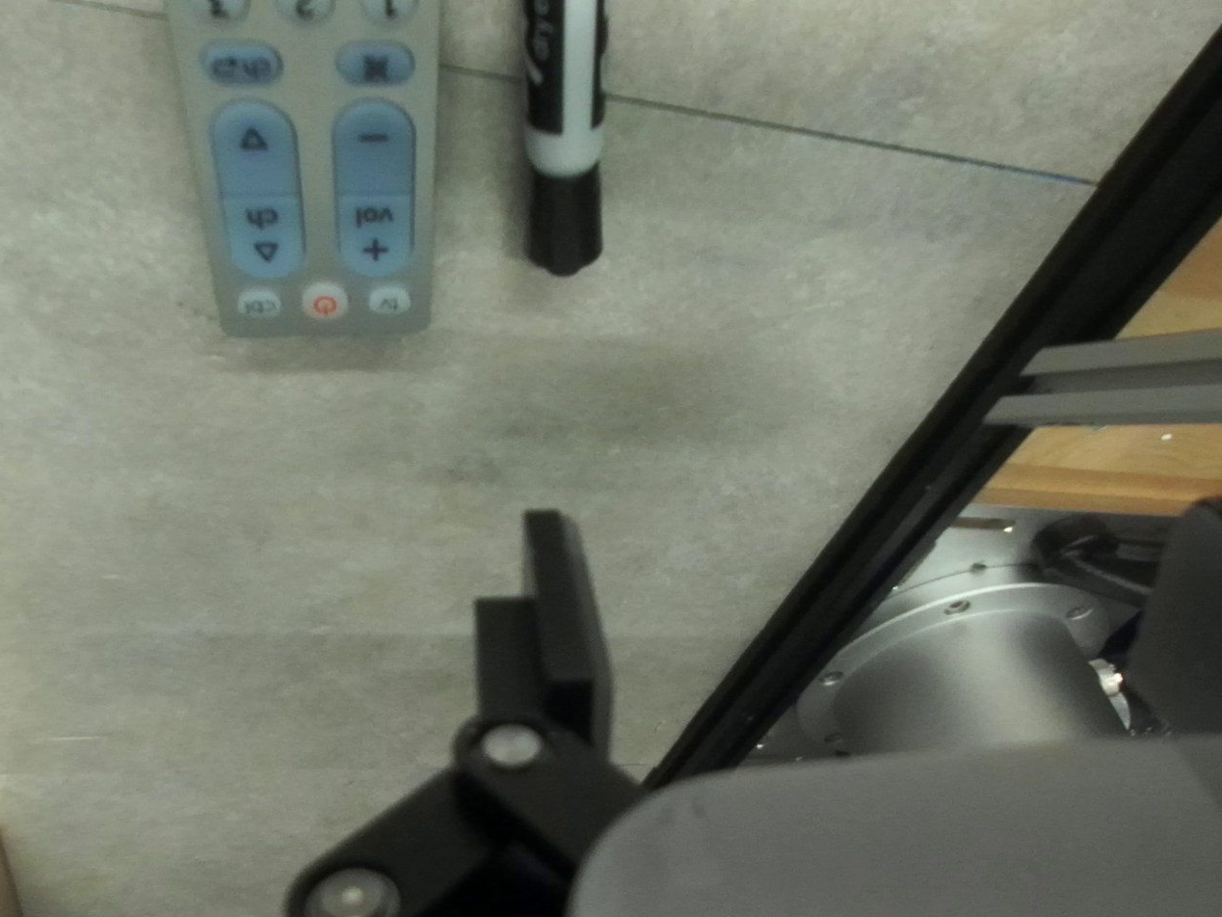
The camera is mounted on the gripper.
- Which horizontal direction in the image must a gripper holding the remote go to deliver it to the black cap at pixel (565, 197), right or left?
- Right
- If a vertical crop line were drawn between the remote and the black cap at pixel (565, 197), which side, left or right, should you keep to retain the remote?
- Left
